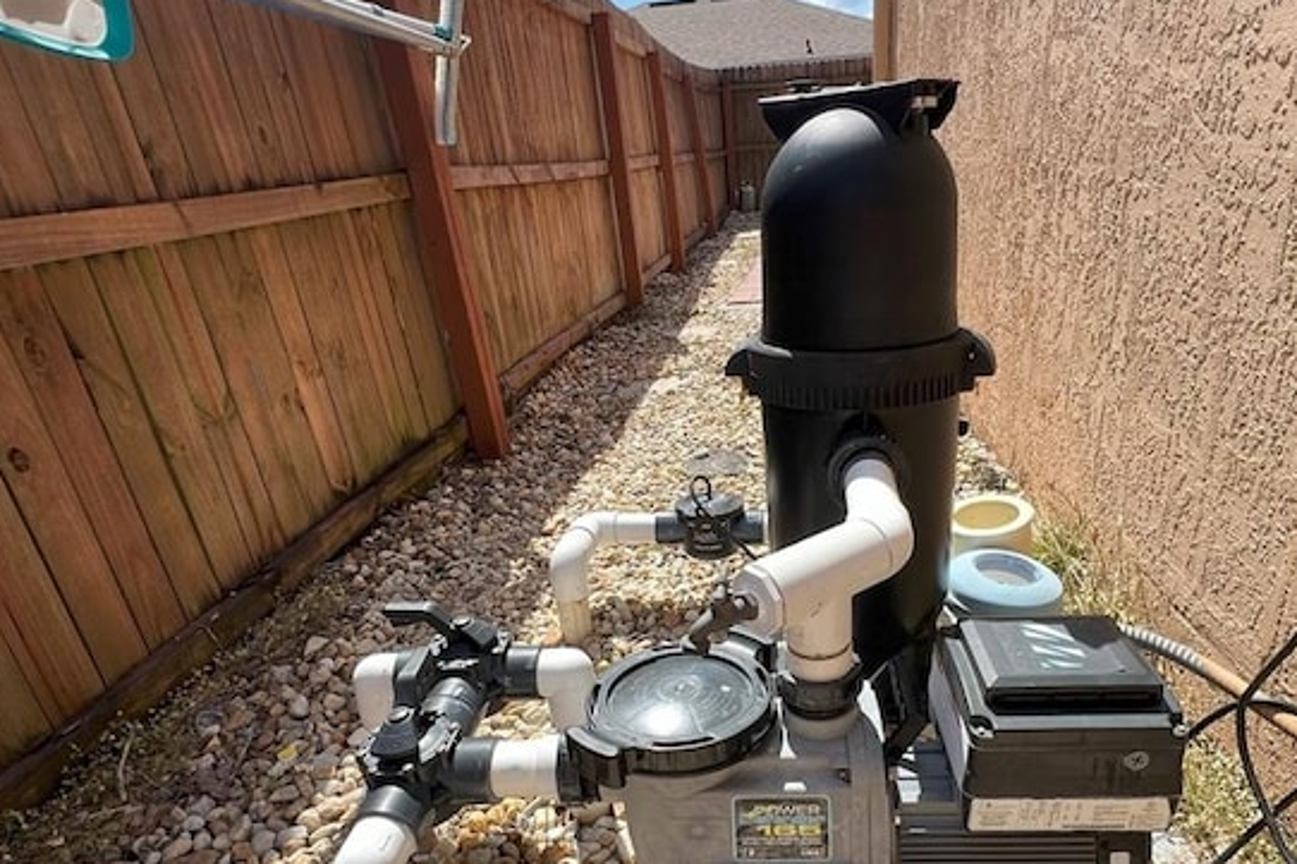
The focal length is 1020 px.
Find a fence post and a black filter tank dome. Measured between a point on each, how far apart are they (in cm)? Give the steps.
Fence post: pixel (417, 140), depth ≈ 270.7 cm
Black filter tank dome: pixel (862, 329), depth ≈ 122.7 cm
Offset across the image ≈ 126.7 cm
Depth offset = 270.7 - 122.7 = 148.0 cm
Distance = √(offset across the image² + depth offset²) = √(126.7² + 148.0²) = 194.8 cm
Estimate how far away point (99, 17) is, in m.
1.178
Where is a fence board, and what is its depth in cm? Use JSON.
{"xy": [128, 436], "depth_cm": 184.7}
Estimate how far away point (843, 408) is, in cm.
124.5
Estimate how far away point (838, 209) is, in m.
1.191
